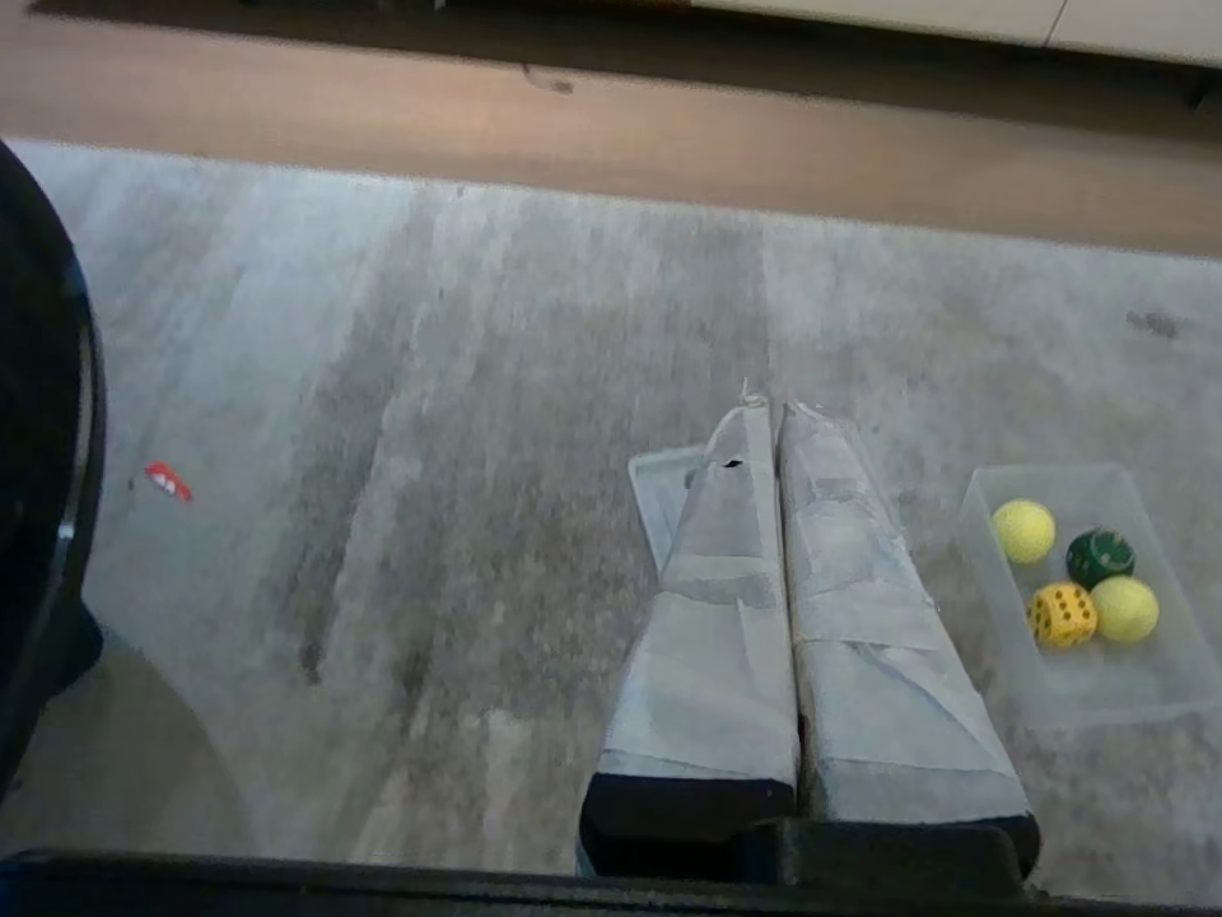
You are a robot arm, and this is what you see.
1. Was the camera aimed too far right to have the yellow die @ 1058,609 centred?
no
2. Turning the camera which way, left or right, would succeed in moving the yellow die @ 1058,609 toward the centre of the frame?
right
